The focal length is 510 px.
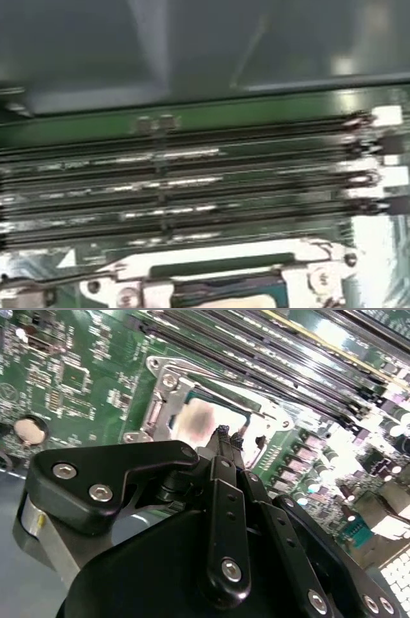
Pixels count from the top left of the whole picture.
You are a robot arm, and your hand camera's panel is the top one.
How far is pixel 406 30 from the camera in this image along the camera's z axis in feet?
0.433

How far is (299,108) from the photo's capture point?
0.616ft

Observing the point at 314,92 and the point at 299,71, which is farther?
the point at 314,92

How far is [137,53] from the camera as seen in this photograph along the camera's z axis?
0.432 ft

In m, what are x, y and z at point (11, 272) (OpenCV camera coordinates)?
(-0.070, 0.043, 0.178)

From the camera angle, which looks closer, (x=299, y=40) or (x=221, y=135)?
(x=299, y=40)

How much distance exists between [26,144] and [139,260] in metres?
0.059

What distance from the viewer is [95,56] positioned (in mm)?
134

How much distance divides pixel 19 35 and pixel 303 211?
0.116 meters

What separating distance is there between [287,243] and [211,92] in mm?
61

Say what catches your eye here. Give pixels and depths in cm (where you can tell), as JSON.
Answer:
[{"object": "thin wire lever", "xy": [41, 283]}, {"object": "cpu cover", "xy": [220, 269], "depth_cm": 18.1}]

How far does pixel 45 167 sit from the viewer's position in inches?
7.12

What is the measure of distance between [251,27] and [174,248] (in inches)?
3.64

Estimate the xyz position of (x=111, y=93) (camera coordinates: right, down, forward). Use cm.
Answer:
(-3.2, -2.1, 17.7)

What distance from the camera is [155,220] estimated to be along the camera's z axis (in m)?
0.182

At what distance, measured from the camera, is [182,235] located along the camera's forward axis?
18.2 centimetres

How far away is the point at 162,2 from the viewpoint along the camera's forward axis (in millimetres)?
99

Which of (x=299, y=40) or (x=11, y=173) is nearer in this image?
(x=299, y=40)
